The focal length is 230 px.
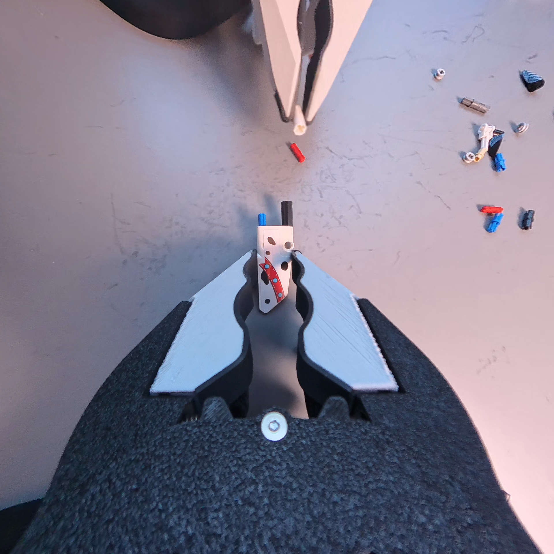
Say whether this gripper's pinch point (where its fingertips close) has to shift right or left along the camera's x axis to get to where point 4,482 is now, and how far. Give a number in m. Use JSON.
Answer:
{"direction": "left", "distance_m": 0.139}

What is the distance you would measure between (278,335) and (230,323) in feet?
0.226

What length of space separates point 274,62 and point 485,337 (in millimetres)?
214

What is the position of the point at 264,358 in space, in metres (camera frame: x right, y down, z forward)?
(-0.008, 0.050, 0.144)

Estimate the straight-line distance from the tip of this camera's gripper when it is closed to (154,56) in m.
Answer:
0.187

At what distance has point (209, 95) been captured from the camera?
17.9cm

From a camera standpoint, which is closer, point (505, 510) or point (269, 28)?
point (505, 510)

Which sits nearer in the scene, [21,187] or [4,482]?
[4,482]

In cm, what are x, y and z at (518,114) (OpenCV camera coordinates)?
(21.3, -14.4, 20.6)

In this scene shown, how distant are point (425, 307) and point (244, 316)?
0.128 m

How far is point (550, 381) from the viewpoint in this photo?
0.518 feet

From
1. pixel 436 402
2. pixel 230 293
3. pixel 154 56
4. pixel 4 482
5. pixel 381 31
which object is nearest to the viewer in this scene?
pixel 436 402

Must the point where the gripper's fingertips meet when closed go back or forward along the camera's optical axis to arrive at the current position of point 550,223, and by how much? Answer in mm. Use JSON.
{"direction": "forward", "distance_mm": 32}

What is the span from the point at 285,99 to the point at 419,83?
0.158 metres

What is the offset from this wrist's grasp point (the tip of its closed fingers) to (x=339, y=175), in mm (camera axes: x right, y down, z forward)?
(48, -63, 23)

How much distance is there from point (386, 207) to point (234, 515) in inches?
7.31

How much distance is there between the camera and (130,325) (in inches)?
5.52

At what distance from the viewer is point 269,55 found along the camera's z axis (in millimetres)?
118

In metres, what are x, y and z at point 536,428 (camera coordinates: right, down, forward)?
(0.168, 0.098, 0.150)

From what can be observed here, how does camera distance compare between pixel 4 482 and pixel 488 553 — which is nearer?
pixel 488 553

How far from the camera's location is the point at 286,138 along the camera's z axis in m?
0.178

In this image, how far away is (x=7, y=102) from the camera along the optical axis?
0.161m

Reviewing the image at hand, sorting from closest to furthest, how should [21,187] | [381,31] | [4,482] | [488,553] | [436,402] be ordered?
[488,553] → [436,402] → [4,482] → [21,187] → [381,31]

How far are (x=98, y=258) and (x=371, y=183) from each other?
19.6cm

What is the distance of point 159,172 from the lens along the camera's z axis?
162 millimetres

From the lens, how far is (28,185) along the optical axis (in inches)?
5.94

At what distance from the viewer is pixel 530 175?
7.60 inches
